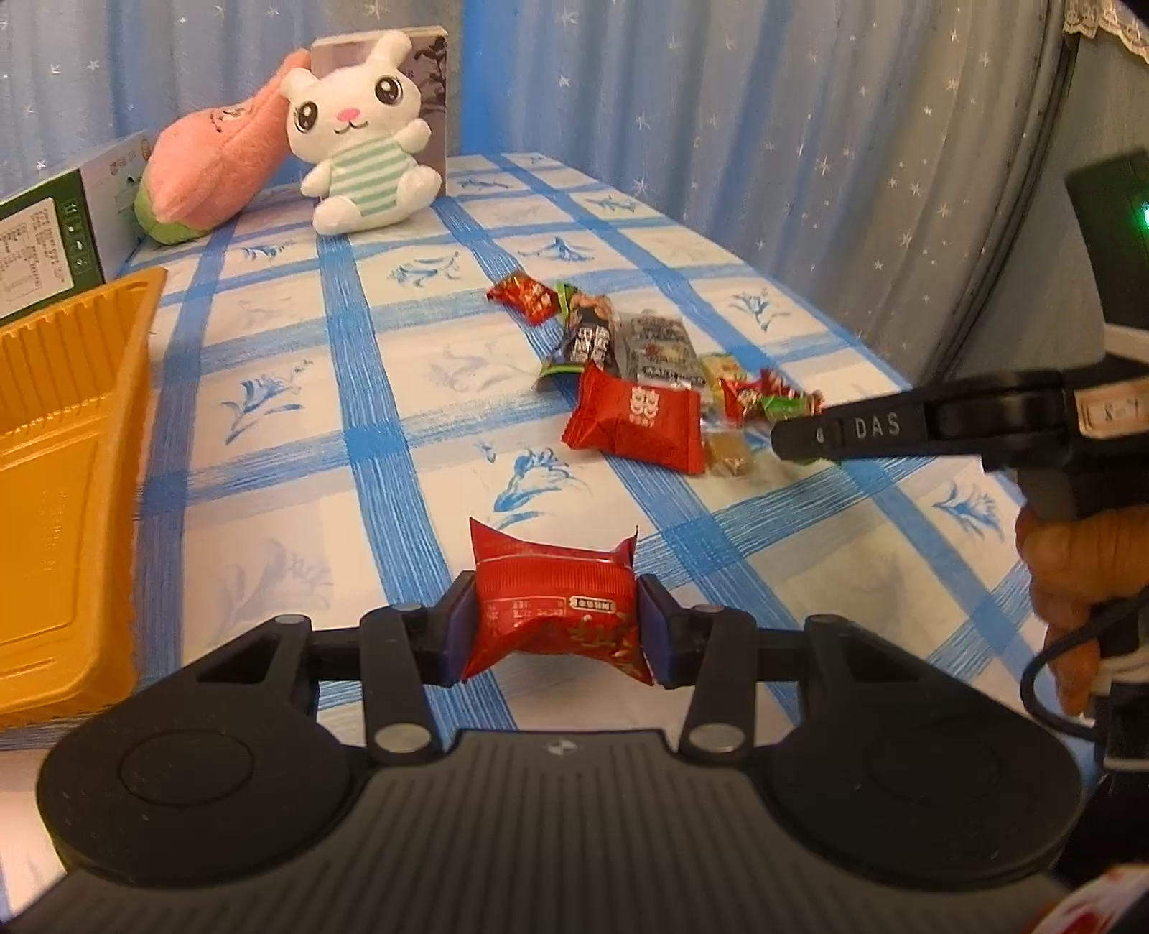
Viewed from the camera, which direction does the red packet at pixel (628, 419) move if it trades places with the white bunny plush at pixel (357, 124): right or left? Left
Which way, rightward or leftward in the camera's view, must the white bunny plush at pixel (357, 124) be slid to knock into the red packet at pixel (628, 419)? Rightward
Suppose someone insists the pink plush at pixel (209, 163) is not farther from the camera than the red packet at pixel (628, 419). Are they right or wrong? Wrong
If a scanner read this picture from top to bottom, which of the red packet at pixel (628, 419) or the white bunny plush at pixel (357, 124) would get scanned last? The red packet
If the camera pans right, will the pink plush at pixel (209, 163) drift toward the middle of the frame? No
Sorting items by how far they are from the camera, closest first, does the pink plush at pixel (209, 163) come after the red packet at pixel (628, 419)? Yes
